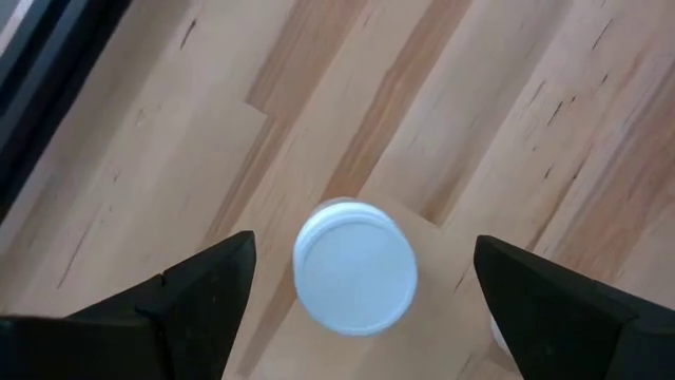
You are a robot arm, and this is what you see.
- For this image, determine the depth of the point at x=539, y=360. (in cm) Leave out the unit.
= 7.8
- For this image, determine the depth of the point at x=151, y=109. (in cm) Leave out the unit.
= 16.2
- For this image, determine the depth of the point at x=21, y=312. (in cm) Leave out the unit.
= 16.2
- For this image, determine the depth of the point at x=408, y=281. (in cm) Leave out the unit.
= 9.8
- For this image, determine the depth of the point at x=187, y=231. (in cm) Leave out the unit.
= 16.4
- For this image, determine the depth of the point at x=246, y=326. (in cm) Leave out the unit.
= 16.6
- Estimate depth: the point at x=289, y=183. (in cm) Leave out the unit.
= 16.5
